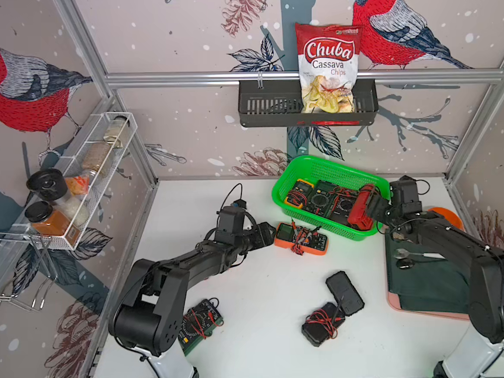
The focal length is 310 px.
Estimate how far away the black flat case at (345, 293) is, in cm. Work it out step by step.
Edge pixels: (334, 275), (356, 311)
Real span ≈ 11.4 cm
Span in the image = √((356 - 334)² + (311 - 275)²) = 42 px
Distance from the camera = focal length · real span / span in the image = 310 · 11.4 / 42 = 84.1 cm
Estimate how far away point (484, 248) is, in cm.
54.6
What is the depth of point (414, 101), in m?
1.06
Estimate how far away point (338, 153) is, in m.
1.22
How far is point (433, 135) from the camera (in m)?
1.17
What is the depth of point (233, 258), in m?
0.74
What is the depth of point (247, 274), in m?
0.97
